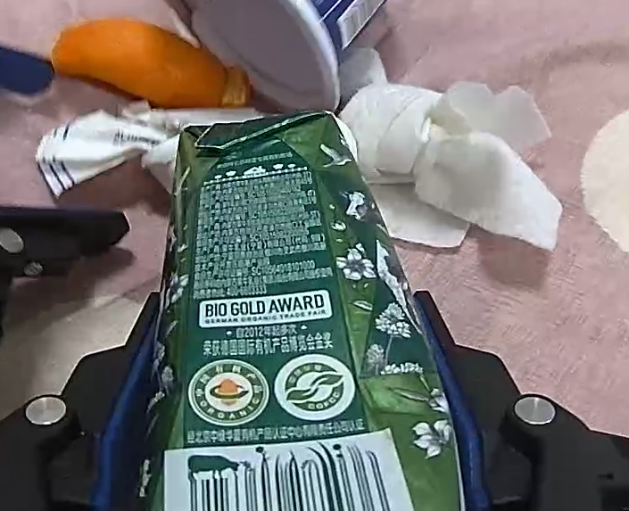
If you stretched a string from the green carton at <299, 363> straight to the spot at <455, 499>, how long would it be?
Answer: 1.3in
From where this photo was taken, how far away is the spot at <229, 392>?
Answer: 3.3in
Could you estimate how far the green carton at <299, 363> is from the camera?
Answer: 3.5in
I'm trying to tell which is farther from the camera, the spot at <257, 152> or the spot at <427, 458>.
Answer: The spot at <257, 152>
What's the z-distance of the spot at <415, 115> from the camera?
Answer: 6.0in
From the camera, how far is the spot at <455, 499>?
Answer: 2.8in
